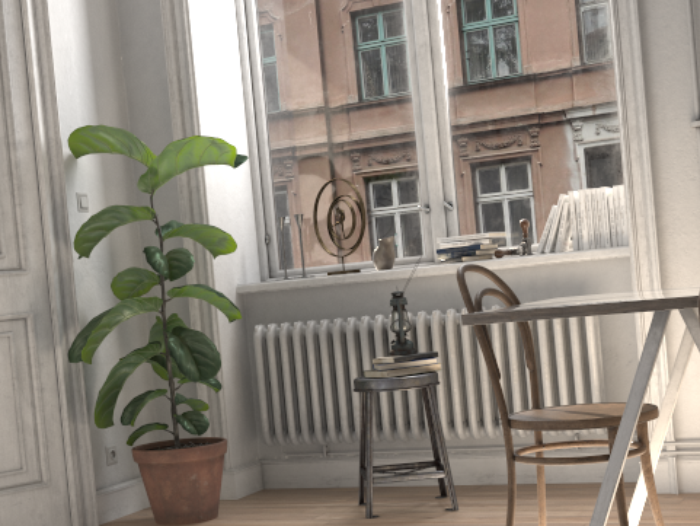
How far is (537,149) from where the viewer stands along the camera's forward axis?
18.5 feet

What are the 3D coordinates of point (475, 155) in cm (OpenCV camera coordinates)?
(54, -47, 573)

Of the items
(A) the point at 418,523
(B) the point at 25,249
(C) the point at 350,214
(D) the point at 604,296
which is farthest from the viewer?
(C) the point at 350,214

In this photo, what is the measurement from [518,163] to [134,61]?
5.77ft

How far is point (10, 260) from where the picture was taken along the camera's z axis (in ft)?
16.6

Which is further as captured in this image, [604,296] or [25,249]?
[25,249]

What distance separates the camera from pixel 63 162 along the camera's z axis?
5.21 metres

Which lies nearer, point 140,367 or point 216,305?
point 216,305

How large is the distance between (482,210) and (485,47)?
70 cm

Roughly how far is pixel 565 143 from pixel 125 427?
7.35ft

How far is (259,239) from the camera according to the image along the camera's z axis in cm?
608

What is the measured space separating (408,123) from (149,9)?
4.13 ft

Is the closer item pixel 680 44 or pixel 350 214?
pixel 680 44

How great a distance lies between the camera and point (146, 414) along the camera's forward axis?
571 centimetres

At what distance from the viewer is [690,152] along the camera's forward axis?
490 centimetres

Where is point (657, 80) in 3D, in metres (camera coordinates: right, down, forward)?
(1.13, -0.67, 4.94)

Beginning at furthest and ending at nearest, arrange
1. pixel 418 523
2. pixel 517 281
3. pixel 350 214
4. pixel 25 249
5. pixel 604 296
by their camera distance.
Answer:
pixel 350 214 → pixel 517 281 → pixel 25 249 → pixel 418 523 → pixel 604 296

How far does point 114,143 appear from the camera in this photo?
526 cm

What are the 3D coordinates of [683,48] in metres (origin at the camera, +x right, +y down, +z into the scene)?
(1.22, -0.78, 4.90)

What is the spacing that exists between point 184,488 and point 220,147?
1358 mm

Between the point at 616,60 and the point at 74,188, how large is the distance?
222 cm

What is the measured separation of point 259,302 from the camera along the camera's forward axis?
588 cm

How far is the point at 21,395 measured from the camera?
5026mm
